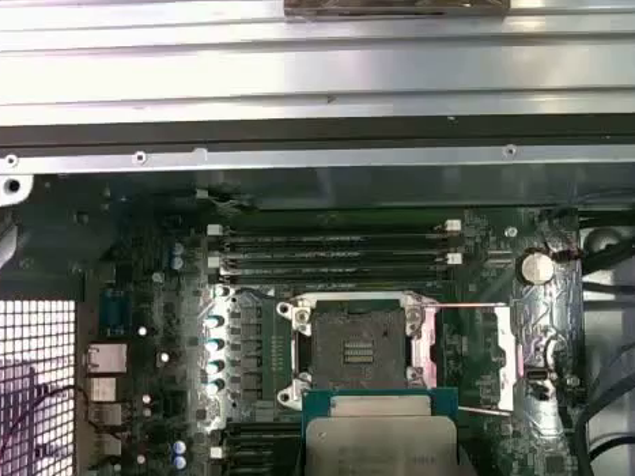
Query: What is the distance between the camera and point (120, 382)?
A. 12.8 inches B. 62.2 inches C. 21.7 inches D. 36.7 inches
Result: A. 12.8 inches
Query: Where along the depth axis is point (237, 429), counting from the camera?
A. 13.2 inches B. 19.4 inches C. 6.1 inches D. 9.0 inches
Result: A. 13.2 inches
Query: Which is closer: point (442, 302), point (314, 400)?
A. point (442, 302) B. point (314, 400)
Result: B. point (314, 400)
Query: Report the point-to-point distance between point (314, 400) and point (120, 382).
A. 32.1 inches B. 16.3 inches C. 8.3 inches D. 63.2 inches
Result: C. 8.3 inches
